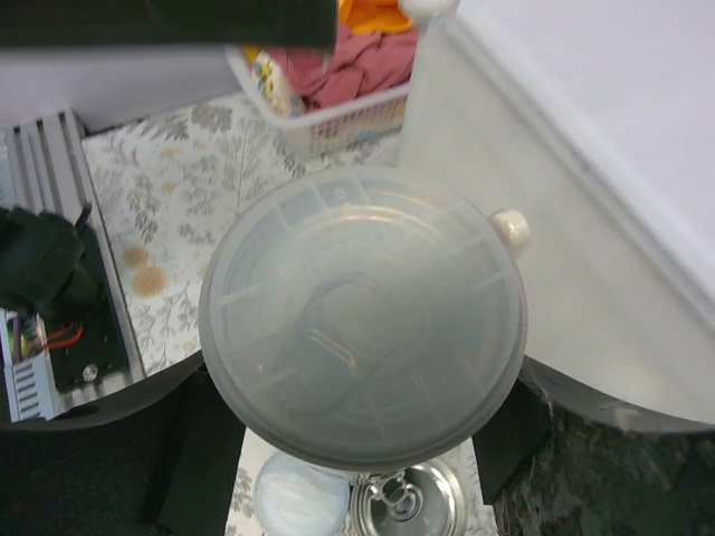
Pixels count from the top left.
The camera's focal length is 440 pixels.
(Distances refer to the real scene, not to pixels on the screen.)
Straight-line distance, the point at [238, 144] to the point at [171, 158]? 91 mm
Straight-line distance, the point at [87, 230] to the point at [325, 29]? 545 mm
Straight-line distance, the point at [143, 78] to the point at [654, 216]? 670 mm
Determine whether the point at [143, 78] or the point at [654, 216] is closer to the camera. The point at [654, 216]
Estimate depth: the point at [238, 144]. 602 mm
